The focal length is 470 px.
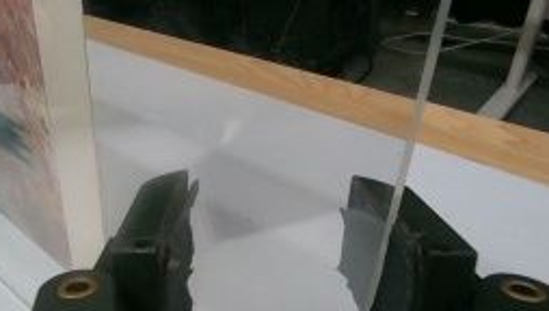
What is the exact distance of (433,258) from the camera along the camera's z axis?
0.247 feet

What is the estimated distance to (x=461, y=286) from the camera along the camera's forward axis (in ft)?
0.25

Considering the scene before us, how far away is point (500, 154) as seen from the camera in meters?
0.35

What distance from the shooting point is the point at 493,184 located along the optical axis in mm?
288

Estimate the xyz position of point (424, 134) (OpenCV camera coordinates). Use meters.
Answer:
(0.112, -0.015, 0.370)

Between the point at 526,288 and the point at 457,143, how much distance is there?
0.30 metres

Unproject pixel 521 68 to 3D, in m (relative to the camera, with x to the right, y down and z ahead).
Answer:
(0.754, -0.266, 1.554)

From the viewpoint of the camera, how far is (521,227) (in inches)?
10.21

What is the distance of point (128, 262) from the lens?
7.2cm

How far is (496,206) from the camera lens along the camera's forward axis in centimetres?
27.3

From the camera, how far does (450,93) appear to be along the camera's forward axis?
165.1 centimetres

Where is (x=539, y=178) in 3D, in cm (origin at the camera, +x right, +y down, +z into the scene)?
(17.0, 1.6, 32.4)

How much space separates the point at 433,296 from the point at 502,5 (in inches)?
85.13

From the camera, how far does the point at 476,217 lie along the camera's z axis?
267mm

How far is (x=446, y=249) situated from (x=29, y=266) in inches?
9.02
